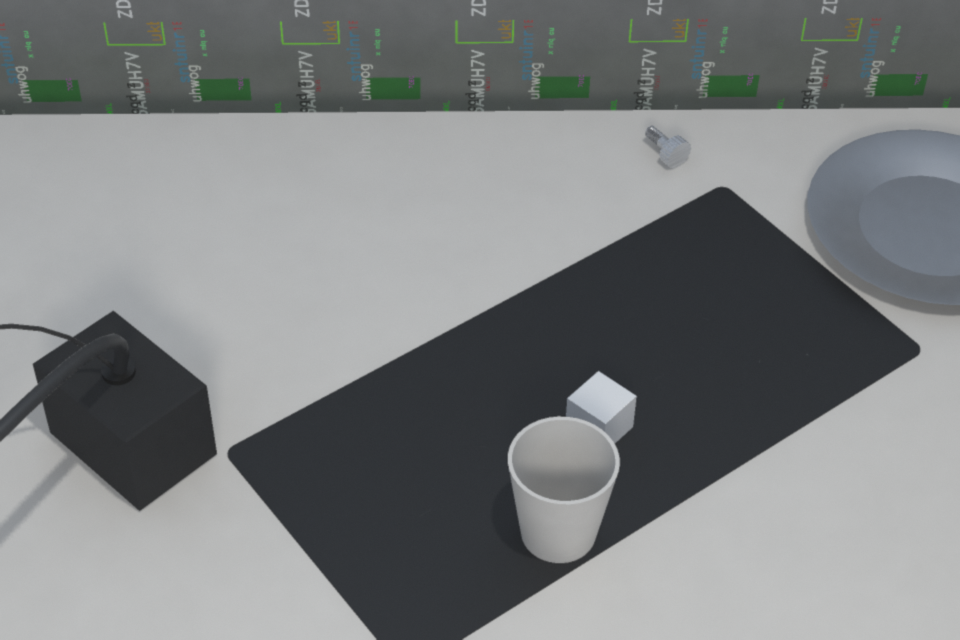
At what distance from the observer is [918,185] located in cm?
165.6

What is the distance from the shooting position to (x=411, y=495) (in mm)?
1413

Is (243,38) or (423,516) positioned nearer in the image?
(423,516)

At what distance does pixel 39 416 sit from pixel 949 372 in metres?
0.75

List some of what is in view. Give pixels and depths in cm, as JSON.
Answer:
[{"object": "bolt", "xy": [669, 147], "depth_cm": 165.9}]

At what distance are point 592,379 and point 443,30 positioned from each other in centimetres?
48.0

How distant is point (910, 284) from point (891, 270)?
2.4 centimetres

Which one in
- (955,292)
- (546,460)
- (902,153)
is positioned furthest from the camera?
(902,153)

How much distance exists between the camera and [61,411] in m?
1.40

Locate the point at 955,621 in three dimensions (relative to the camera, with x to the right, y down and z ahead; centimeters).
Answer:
(35.2, 22.3, 134.0)

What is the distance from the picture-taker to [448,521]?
139.6 cm

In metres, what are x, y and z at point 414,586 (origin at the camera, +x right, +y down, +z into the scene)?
(-0.049, 0.199, 1.355)

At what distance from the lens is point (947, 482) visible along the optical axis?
142.9cm

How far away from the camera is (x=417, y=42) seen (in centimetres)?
178.0

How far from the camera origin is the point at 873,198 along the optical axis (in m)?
1.64

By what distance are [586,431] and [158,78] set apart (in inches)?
27.02

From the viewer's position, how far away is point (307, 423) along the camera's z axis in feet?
4.79

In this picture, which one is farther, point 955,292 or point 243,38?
point 243,38
